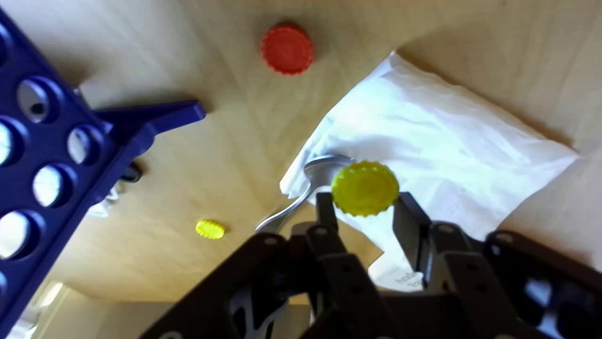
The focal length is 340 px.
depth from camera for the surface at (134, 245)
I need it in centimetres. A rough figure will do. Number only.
50
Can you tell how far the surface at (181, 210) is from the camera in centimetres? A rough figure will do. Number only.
40
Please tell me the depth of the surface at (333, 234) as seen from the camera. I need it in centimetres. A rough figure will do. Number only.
12
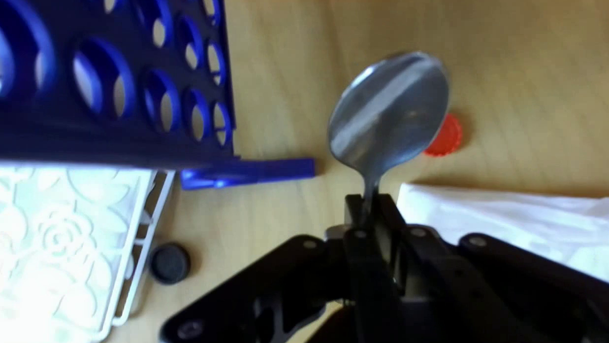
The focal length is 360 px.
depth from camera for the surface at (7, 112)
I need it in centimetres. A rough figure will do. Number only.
8
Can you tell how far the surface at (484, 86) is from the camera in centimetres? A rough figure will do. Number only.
25
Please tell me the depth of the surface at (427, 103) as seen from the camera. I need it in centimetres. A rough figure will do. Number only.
14
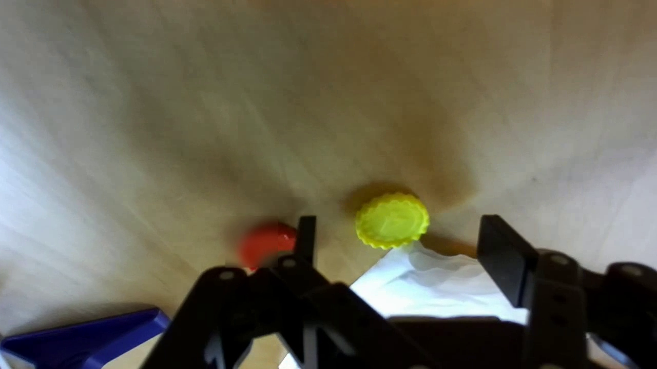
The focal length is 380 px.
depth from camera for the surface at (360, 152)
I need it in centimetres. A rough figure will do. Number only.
14
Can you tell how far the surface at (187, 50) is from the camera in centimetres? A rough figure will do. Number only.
11
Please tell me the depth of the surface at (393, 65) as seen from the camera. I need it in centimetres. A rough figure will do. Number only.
12
